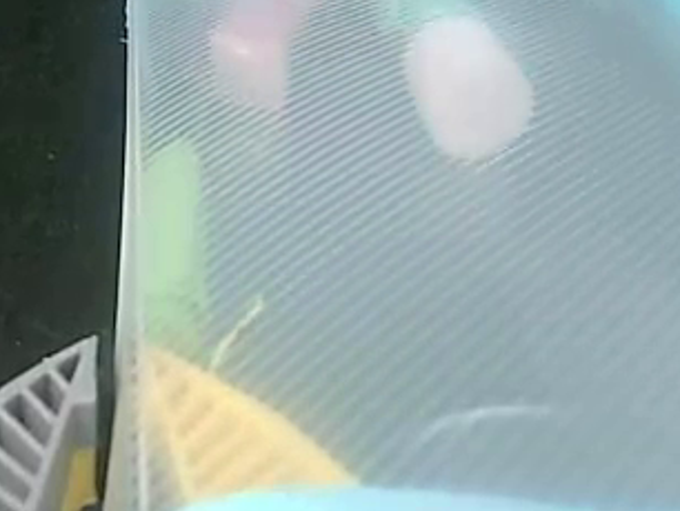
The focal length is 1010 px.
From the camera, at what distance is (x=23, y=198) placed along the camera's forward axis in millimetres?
248

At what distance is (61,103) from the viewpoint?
0.251 m

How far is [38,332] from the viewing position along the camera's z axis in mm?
245

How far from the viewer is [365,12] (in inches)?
9.81
